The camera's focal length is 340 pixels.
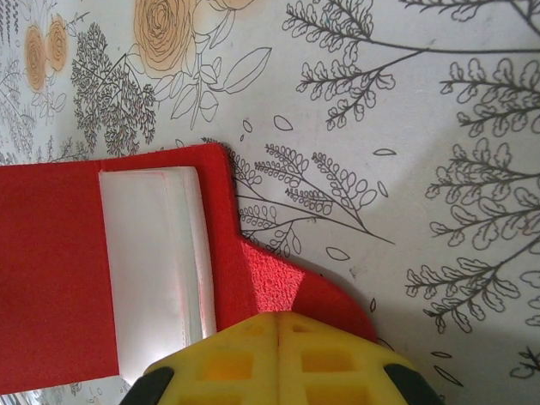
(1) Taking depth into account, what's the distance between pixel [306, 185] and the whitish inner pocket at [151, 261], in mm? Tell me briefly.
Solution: Close to 71 millimeters.
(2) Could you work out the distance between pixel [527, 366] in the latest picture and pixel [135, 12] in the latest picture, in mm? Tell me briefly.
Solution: I get 161 millimeters.
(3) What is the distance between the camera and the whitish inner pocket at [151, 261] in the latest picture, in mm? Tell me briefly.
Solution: Maybe 125 millimeters.
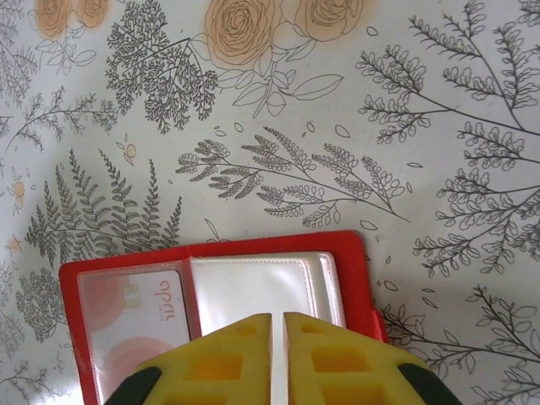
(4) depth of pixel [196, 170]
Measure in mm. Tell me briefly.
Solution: The camera is 164 millimeters from pixel [196, 170].
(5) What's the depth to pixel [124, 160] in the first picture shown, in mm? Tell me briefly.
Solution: It's about 140 millimeters away.
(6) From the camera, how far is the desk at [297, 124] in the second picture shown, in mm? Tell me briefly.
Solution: Close to 137 millimeters.
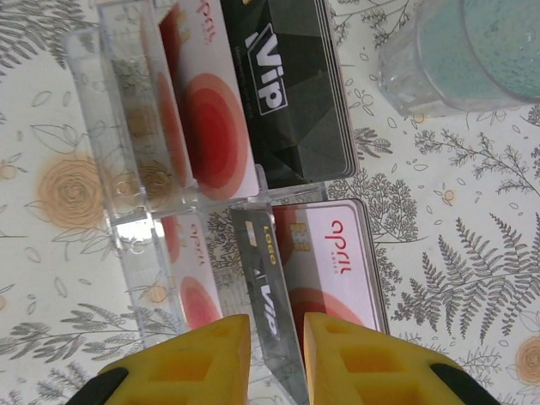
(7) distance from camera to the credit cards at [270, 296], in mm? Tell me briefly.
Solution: 142 millimeters, roughly.
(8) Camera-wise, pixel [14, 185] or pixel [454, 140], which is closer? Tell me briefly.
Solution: Pixel [14, 185] sits closer.
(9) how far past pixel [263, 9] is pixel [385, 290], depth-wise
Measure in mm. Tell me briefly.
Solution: Roughly 121 millimeters.
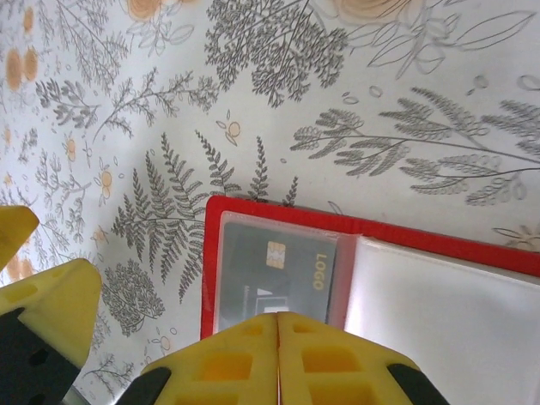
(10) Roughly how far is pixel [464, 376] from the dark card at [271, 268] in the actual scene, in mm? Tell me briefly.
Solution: approx 80 millimeters
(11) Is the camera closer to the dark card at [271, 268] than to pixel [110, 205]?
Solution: yes
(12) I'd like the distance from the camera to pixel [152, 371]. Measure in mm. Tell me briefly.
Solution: 63 millimeters.
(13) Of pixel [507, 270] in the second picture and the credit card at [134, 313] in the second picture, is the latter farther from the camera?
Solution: yes
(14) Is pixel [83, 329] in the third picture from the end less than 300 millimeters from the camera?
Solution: yes
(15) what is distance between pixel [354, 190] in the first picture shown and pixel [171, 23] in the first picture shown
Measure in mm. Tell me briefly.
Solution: About 89 millimeters.
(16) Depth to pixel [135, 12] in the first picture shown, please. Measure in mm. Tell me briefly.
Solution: 130 millimeters from the camera.
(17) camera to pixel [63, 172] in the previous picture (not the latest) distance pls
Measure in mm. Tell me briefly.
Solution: About 198 millimeters.
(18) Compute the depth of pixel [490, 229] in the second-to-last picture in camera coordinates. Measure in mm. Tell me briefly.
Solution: About 255 millimeters from the camera.
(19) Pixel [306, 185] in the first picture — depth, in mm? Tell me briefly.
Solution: Approximately 87 millimeters.
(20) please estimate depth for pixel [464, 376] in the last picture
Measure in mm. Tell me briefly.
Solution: Maybe 114 millimeters.
